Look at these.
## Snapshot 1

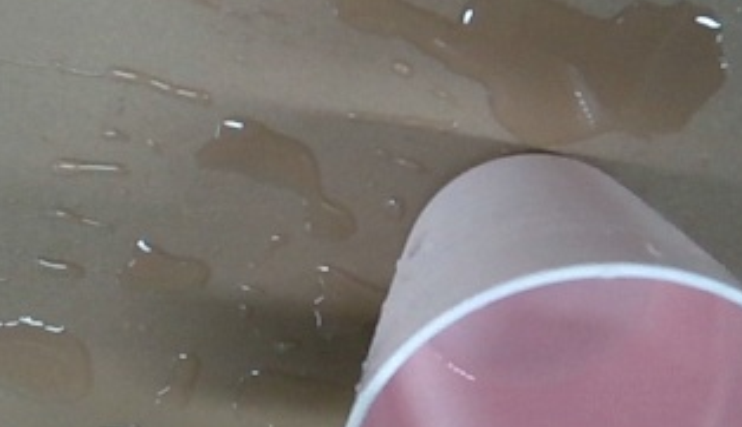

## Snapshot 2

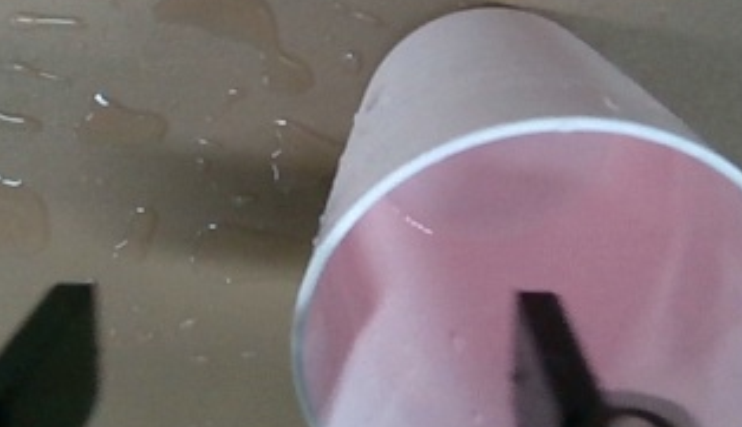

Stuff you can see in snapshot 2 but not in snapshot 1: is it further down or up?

down

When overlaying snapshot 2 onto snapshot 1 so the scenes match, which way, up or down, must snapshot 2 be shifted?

down

